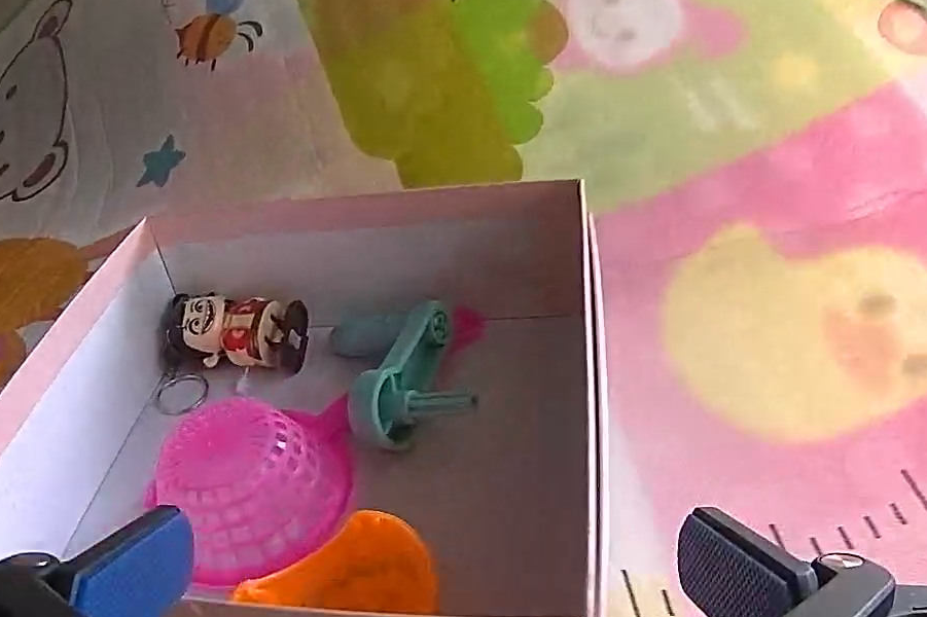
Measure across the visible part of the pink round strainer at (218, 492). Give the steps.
Real size: about 7.1 cm
Opposite edges: (146, 501), (352, 477)
Apparent size = sqrt((352 - 146)^2 + (501 - 477)^2) = 207 px
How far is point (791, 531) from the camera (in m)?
0.215
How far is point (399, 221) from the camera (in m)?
0.308
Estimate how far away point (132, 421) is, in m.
0.304
